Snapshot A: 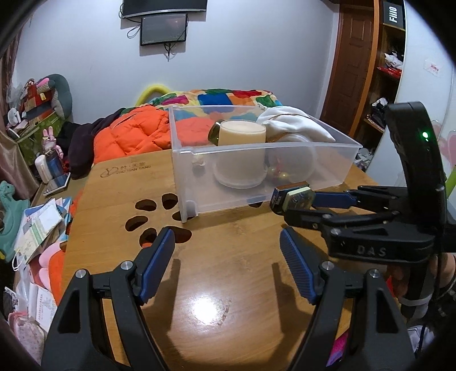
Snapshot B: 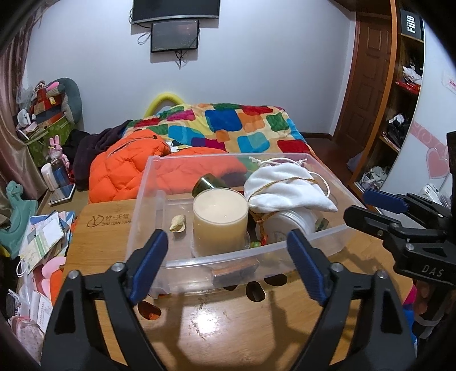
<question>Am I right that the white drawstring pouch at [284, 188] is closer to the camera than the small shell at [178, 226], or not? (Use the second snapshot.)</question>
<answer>Yes</answer>
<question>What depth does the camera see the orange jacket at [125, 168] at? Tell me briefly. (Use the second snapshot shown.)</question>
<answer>32 centimeters, roughly.</answer>
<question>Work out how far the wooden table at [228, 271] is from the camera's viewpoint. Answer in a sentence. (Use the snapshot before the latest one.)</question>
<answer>It's 13 centimeters away.</answer>
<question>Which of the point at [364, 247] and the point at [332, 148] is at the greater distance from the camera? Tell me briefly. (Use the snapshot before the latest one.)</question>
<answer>Farther: the point at [332, 148]</answer>
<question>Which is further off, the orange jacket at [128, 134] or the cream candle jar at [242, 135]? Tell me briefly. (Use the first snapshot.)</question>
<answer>Looks like the orange jacket.</answer>
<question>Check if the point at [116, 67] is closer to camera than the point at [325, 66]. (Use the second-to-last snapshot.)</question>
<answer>Yes</answer>
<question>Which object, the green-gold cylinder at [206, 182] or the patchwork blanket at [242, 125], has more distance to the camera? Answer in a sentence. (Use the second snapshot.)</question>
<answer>The patchwork blanket is the farther one.</answer>
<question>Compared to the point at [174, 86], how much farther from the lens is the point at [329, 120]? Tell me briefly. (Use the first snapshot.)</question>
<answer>62 centimeters, approximately.</answer>
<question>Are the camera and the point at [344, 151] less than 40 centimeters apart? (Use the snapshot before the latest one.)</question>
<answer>Yes</answer>
